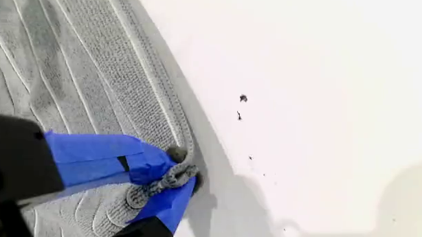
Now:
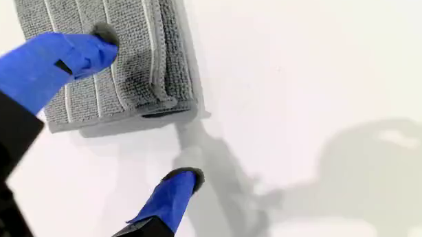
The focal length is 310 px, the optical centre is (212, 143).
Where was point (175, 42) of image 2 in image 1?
moved
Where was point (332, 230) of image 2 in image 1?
out of view
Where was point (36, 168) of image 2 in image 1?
out of view
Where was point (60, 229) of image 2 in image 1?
out of view
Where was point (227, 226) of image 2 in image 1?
out of view
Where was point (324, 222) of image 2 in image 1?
out of view
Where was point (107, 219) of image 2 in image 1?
out of view
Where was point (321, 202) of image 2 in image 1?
out of view
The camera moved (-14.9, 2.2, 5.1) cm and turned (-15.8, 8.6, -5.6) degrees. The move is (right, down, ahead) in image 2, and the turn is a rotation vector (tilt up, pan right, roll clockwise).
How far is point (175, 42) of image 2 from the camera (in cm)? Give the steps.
Match in image 1: it moved, so can't triangulate
Depth by eye ≈ 16.1 cm
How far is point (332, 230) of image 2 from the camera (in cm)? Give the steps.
Match in image 1: out of view, so can't triangulate
Depth by eye ≈ 16.8 cm
